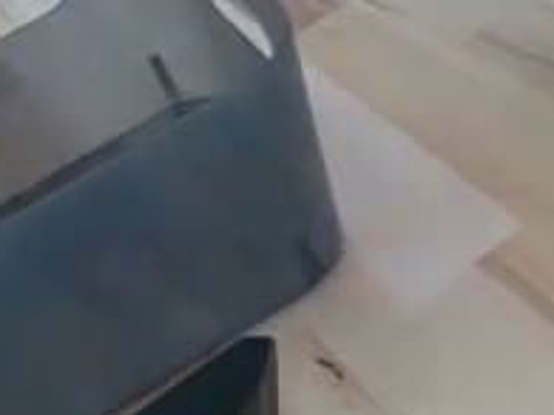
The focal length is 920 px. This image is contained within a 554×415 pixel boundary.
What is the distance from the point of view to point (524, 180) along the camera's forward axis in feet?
0.940

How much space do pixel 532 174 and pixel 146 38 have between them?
153mm

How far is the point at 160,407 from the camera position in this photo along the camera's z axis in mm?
86

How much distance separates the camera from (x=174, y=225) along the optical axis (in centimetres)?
24.1

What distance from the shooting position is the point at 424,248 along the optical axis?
28.1 centimetres

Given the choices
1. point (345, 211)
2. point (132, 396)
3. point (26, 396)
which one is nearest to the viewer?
point (26, 396)

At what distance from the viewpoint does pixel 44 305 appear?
0.234 metres

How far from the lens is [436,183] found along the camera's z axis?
0.979ft

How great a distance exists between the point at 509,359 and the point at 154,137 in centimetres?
11.0

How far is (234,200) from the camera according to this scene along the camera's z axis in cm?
24.6

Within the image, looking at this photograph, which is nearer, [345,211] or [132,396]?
[132,396]

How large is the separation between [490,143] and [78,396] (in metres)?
0.152

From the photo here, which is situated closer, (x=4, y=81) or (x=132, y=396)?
(x=132, y=396)

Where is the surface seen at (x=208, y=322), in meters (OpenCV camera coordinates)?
(-0.019, 0.033, 0.269)

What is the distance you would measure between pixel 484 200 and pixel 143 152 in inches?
4.54

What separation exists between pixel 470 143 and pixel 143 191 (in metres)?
0.125

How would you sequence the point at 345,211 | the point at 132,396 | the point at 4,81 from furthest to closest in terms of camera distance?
the point at 4,81
the point at 345,211
the point at 132,396

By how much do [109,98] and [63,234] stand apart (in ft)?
0.480

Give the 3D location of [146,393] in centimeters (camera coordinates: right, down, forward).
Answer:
(-3.8, 5.5, 27.5)

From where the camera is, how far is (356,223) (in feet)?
0.977

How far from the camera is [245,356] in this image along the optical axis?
9.9cm

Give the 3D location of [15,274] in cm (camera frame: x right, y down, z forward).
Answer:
(-6.1, 1.6, 22.5)

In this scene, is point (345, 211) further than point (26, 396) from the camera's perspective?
Yes
